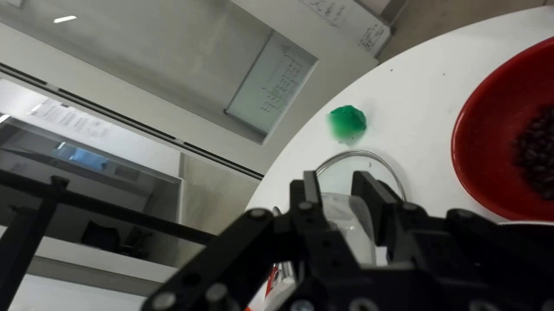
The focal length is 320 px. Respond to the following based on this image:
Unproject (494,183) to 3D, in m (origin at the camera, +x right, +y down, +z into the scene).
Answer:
(0.203, 0.026, 0.297)

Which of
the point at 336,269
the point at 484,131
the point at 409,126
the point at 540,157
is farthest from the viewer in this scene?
the point at 409,126

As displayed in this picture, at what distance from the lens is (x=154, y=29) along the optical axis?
1.523 m

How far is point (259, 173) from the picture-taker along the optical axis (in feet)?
6.720

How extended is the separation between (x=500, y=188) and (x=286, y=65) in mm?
1626

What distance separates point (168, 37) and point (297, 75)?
726mm

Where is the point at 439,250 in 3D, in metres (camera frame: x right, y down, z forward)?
(0.049, 0.029, 0.095)

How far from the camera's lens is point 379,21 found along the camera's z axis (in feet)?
5.796

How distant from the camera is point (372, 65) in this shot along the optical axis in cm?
182.1

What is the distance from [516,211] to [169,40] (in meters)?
1.614

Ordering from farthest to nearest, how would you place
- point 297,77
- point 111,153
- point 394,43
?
point 111,153 → point 297,77 → point 394,43

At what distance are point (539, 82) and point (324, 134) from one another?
1.177ft

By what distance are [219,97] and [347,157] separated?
139.1 cm

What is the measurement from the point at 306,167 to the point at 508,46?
372 mm

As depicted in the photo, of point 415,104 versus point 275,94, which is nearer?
point 415,104

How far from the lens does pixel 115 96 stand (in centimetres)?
161.4

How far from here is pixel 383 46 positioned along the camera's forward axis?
180.8 centimetres

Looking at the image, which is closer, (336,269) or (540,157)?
(336,269)

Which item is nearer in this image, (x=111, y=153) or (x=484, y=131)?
(x=484, y=131)

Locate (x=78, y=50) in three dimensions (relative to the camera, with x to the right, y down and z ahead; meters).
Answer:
(-0.943, -0.502, 1.510)

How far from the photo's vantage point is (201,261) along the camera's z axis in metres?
0.095

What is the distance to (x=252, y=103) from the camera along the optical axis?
6.269ft

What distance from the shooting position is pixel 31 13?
139.2 centimetres
